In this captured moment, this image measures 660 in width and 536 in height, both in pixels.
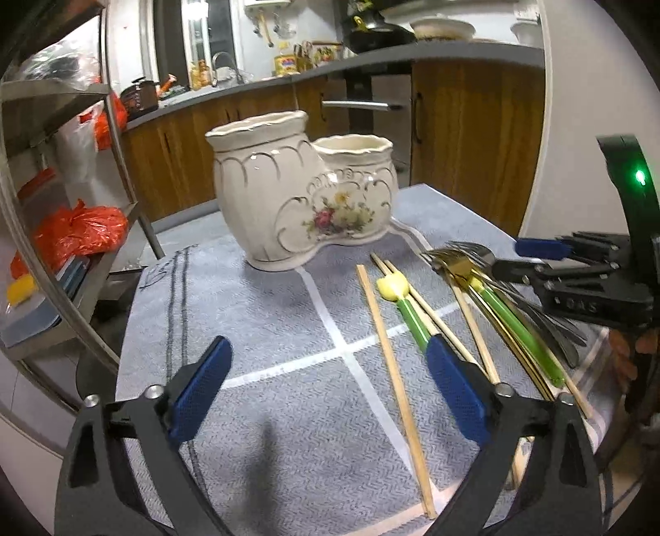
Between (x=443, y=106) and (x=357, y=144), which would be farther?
(x=443, y=106)

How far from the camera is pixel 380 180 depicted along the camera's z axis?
0.21 m

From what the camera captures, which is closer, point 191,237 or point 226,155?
point 226,155

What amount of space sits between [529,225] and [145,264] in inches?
64.58

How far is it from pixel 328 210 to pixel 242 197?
0.07m

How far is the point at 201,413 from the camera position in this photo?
0.07 m

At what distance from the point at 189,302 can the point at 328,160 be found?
0.582 feet

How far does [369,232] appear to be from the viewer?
0.801 ft

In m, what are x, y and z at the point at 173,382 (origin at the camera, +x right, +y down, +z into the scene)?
(-0.052, 0.038, 0.069)

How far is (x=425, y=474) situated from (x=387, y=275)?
15.4 centimetres

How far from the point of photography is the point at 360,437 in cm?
11.7

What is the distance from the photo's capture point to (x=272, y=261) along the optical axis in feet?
0.74

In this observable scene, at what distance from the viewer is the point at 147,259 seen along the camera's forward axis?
48.64 inches

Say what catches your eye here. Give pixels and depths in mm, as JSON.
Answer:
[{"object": "chopsticks", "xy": [389, 355], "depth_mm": 154}]

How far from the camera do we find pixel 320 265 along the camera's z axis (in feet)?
0.77

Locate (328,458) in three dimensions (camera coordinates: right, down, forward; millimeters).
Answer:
(1, 100, 108)

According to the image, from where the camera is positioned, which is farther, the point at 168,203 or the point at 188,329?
the point at 168,203

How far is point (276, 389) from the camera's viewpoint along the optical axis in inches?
5.67
